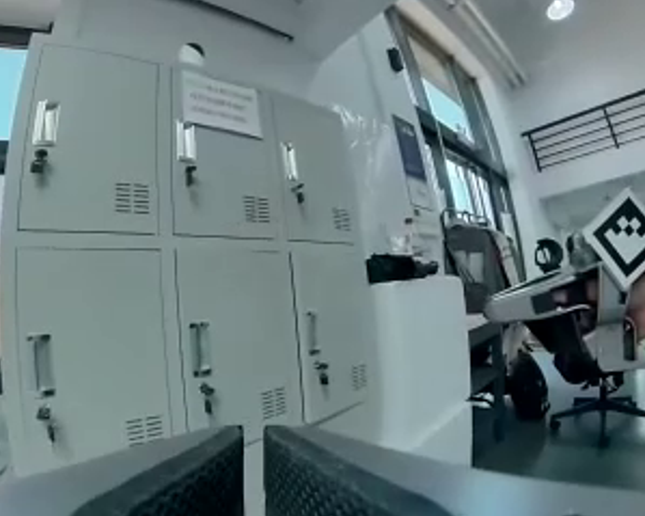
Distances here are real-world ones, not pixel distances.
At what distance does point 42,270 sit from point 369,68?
2.565 metres

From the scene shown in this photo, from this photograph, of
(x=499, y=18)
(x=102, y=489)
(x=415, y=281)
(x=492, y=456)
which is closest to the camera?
(x=102, y=489)

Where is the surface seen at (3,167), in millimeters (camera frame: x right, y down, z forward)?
(-1234, -386, 886)

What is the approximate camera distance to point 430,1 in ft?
13.290

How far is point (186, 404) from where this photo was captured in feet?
1.853

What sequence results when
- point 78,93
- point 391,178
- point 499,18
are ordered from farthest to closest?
point 499,18 > point 391,178 > point 78,93

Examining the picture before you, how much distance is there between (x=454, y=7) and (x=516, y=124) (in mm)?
2522

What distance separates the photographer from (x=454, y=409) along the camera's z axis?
119.4cm

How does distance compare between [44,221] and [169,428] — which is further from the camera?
[169,428]

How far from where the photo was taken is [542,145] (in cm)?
561.8

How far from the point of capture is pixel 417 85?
3.560 m

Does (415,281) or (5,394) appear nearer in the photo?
(5,394)

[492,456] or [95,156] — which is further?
[492,456]

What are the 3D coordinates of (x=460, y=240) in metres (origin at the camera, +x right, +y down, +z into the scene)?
(1.049, -0.133, 2.477)

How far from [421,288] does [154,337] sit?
875 millimetres

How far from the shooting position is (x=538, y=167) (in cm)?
569.8

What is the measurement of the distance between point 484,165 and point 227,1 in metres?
4.192

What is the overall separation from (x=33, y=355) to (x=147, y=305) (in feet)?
0.743

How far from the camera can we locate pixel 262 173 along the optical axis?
2.653 feet

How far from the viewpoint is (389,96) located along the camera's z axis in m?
2.430

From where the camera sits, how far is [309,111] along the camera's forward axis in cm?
98.8

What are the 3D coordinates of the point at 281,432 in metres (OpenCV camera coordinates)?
(-0.011, 0.056, 0.096)

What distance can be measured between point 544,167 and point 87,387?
23.416 feet
